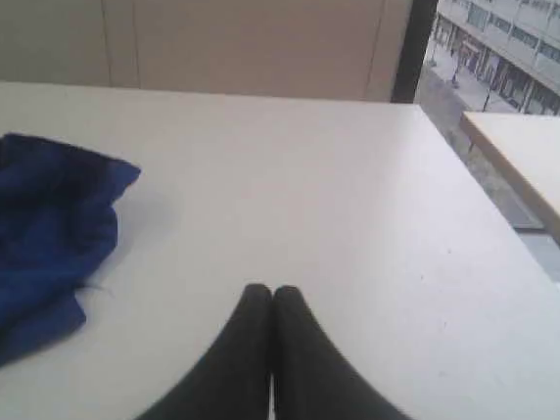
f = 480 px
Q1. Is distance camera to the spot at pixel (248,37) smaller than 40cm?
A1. no

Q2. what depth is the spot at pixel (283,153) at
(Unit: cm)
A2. Approximately 59.0cm.

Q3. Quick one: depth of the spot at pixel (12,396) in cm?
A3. I'd estimate 28.8cm.

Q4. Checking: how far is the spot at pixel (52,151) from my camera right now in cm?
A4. The spot at pixel (52,151) sits about 39.5cm away.

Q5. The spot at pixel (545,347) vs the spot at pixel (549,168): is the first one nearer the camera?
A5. yes

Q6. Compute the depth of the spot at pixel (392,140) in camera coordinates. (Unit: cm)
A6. Approximately 64.5cm.

